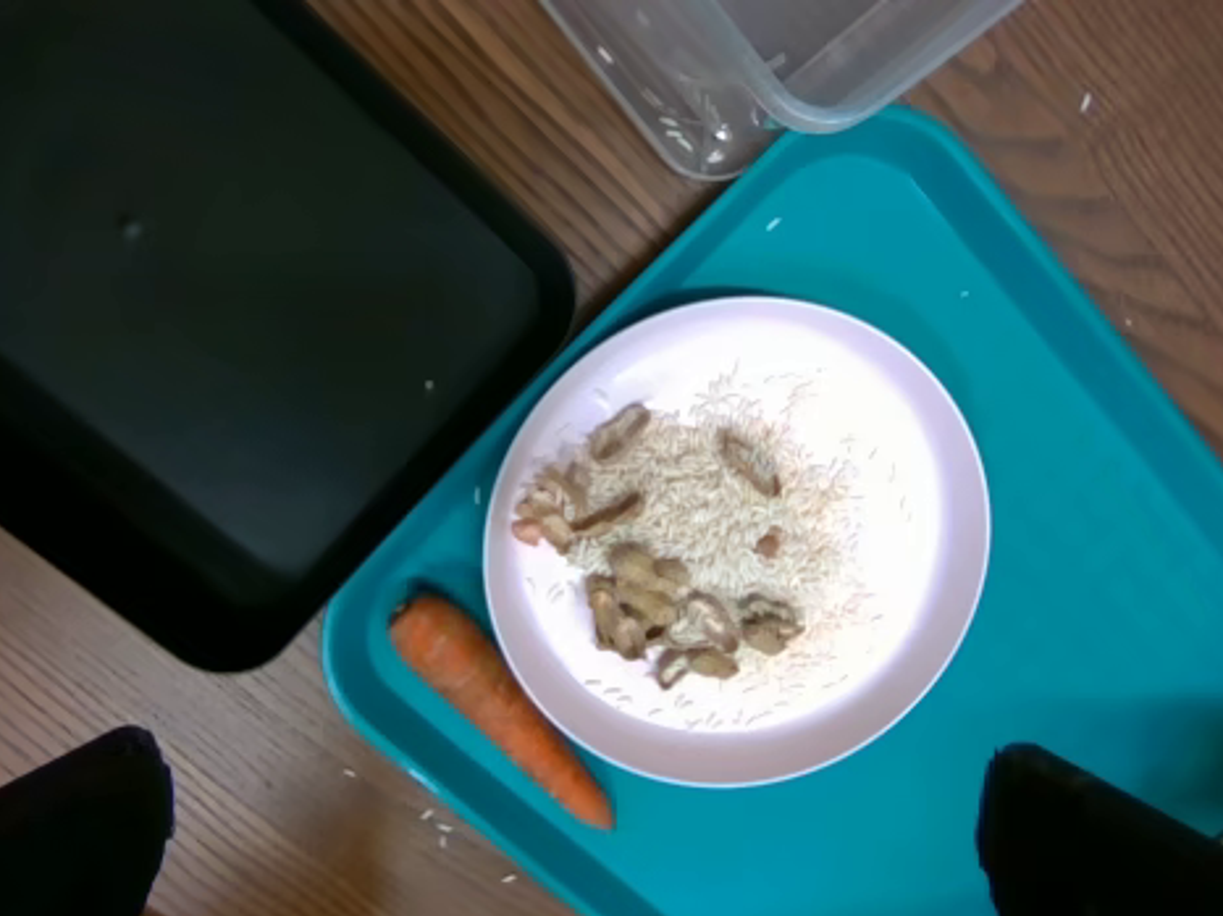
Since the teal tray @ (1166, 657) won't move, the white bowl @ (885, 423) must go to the right in the image to meet it.
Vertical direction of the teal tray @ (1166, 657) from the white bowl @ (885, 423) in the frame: down
